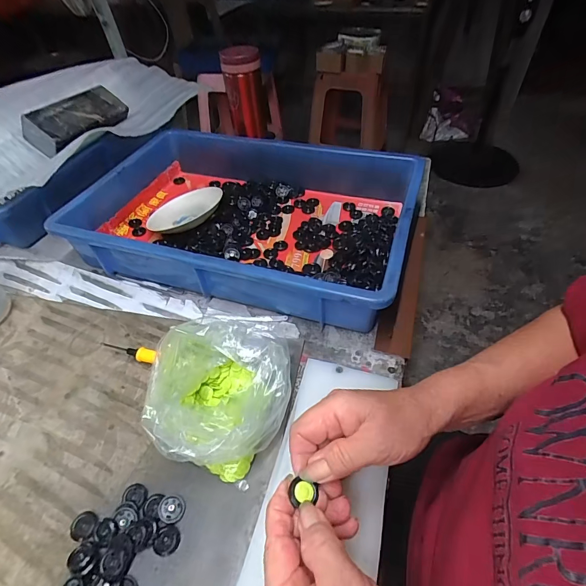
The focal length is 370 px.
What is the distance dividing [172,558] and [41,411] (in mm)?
197

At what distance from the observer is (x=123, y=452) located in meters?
0.335

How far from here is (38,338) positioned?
421mm

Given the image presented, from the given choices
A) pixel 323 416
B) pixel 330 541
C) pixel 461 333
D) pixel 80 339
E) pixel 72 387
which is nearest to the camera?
pixel 330 541

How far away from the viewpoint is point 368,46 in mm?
1303

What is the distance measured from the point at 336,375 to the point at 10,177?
0.517 m

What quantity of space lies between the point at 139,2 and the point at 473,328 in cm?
171.1

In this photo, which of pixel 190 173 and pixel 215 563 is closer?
pixel 215 563

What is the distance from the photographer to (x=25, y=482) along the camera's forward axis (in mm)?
318

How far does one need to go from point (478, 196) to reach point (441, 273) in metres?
0.577

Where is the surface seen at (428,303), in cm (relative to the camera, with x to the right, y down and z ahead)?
(45.4, 3.5, 123.1)

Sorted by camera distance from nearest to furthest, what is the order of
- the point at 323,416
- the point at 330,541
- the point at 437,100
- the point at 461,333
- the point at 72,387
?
1. the point at 330,541
2. the point at 323,416
3. the point at 72,387
4. the point at 461,333
5. the point at 437,100

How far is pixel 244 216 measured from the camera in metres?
0.544

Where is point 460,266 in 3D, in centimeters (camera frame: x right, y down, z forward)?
(59.8, -9.4, 131.2)

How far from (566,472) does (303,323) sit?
0.275m

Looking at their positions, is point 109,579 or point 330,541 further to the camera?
point 109,579

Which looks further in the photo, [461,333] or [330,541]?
[461,333]

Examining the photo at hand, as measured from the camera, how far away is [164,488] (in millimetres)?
312

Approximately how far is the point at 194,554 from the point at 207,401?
0.120m

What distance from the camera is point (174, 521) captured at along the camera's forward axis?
29.3 cm

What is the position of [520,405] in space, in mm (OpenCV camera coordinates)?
(150, 74, 242)

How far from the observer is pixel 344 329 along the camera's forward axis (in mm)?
412

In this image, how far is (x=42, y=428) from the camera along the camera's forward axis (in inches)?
13.83
